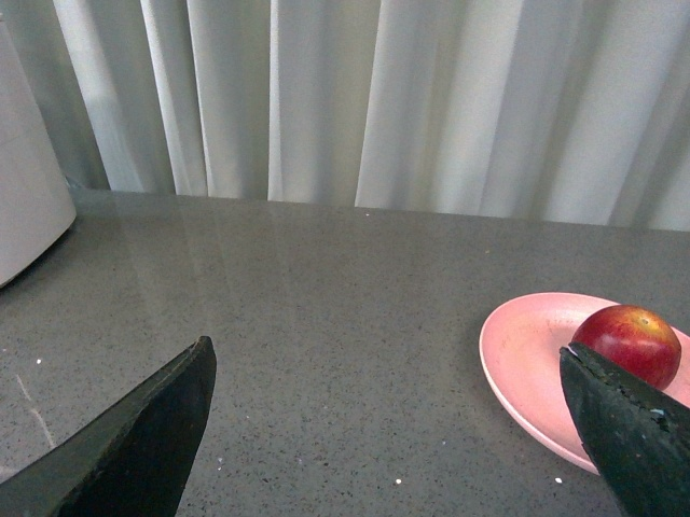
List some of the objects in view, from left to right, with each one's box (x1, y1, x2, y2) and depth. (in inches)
1. white curtain: [0, 0, 690, 230], 24.3 in
2. white cylindrical object: [0, 15, 75, 287], 21.9 in
3. pink plate: [480, 293, 690, 473], 17.6 in
4. red apple: [572, 305, 681, 390], 14.3 in

